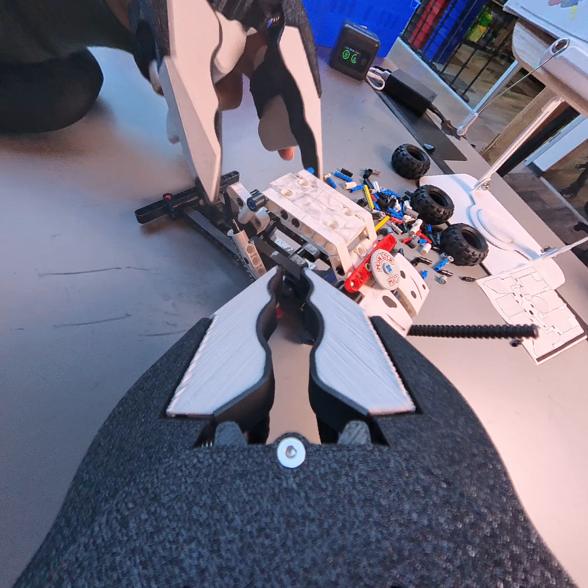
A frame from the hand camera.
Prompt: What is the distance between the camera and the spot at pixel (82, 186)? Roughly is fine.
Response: 19 cm

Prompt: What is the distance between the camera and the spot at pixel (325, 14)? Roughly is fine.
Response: 46 cm

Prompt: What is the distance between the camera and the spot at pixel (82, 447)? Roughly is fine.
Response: 12 cm

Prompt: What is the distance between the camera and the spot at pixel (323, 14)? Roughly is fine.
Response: 45 cm

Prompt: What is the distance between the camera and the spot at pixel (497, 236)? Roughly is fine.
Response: 34 cm

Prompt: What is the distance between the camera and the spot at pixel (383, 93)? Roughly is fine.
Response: 50 cm

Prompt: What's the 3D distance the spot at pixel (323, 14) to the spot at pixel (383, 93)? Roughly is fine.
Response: 17 cm

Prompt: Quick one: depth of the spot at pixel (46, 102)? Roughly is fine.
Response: 19 cm

